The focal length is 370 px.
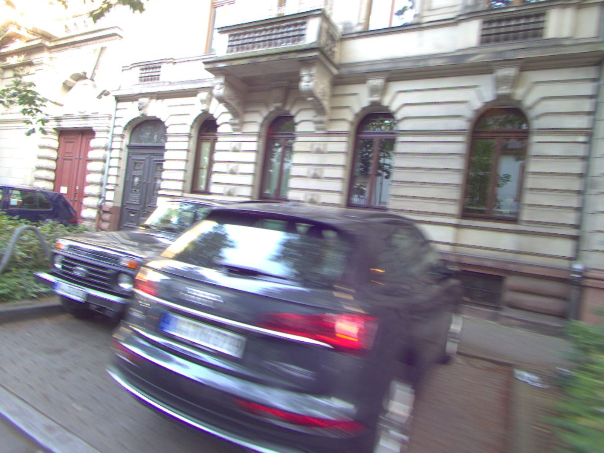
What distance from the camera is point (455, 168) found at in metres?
7.40

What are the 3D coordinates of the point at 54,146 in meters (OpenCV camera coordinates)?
(-9.68, -3.00, 14.83)

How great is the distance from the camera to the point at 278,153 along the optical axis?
10424 mm

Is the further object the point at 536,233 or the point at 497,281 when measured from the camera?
the point at 497,281

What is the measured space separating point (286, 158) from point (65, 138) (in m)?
9.97

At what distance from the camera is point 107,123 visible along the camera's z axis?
512 inches

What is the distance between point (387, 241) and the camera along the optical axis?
8.47 feet

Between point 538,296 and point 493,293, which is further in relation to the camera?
point 493,293

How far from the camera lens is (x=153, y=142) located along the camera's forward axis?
13988 millimetres

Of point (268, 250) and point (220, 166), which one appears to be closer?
point (268, 250)

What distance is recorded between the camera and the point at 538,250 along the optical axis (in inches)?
259

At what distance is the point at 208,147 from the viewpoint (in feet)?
37.1

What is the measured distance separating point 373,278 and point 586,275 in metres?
5.91

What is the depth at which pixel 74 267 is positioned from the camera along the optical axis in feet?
13.3

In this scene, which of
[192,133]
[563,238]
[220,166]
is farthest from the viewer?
[192,133]

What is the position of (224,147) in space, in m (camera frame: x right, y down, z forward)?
(-2.11, -2.09, 10.33)

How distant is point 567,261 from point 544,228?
0.65 metres

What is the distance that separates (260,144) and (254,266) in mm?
7901

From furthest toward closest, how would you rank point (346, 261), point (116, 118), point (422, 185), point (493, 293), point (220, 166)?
1. point (116, 118)
2. point (220, 166)
3. point (422, 185)
4. point (493, 293)
5. point (346, 261)

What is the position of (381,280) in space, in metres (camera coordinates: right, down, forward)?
(0.48, 0.31, 2.24)

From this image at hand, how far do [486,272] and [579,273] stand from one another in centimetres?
144

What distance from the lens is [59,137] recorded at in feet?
49.2

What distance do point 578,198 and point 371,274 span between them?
20.2ft
